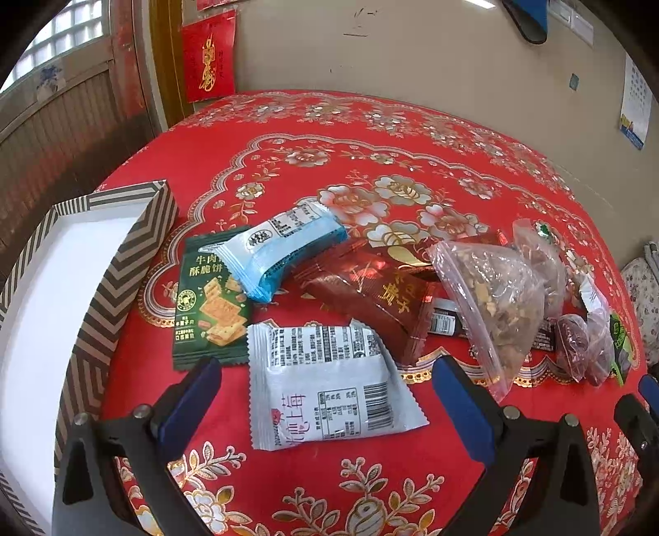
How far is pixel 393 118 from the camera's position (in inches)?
14.12

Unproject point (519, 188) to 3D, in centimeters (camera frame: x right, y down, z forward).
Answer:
(28.1, -13.9, 26.6)

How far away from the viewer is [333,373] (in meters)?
0.106

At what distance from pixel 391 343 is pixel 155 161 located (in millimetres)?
357

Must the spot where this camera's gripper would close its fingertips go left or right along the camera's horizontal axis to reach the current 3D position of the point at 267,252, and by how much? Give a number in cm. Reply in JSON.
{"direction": "left", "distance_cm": 3.1}

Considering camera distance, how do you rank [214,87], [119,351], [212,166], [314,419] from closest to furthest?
1. [314,419]
2. [119,351]
3. [212,166]
4. [214,87]

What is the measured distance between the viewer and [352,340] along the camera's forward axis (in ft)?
0.368

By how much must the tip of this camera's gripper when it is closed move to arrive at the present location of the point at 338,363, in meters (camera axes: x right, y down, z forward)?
(0.006, 0.000, -0.022)

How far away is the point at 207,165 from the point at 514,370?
331 millimetres

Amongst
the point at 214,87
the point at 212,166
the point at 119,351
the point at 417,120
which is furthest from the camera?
the point at 214,87

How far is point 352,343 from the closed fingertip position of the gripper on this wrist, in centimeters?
2.4

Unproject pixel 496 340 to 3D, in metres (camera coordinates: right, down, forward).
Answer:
(0.090, 0.030, 0.109)

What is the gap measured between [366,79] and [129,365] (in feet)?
2.099

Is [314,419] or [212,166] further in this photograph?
[212,166]

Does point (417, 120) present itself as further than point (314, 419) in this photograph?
Yes

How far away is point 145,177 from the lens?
0.237 m

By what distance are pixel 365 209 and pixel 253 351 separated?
0.473 ft

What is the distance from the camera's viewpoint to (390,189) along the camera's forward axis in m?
0.223

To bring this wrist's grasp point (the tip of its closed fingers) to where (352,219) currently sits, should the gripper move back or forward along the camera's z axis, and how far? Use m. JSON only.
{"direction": "forward", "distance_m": 0.062}

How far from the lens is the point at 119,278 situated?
12.1 cm

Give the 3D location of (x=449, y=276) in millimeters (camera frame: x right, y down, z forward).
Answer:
(63, -4, 117)

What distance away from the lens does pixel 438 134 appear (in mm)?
338

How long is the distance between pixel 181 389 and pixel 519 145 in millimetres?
719

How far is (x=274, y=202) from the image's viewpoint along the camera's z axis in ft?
0.660

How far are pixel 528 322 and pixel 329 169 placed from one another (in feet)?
0.712

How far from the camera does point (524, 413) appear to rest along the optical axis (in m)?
0.108

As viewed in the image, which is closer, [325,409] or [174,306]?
[325,409]
